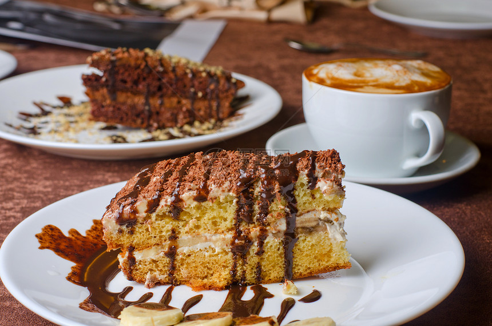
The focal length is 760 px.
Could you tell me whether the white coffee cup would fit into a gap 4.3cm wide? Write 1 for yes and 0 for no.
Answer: 0
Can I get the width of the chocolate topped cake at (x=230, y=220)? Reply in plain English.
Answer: To fit around the chocolate topped cake at (x=230, y=220), the fingers should spread 6.5cm.
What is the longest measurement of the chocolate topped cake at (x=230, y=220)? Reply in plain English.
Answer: Based on the photo, the length of the chocolate topped cake at (x=230, y=220) is estimated at 11.7cm.
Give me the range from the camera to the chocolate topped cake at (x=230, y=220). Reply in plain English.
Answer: Along the camera's viewing axis, the chocolate topped cake at (x=230, y=220) is 37.6cm out.
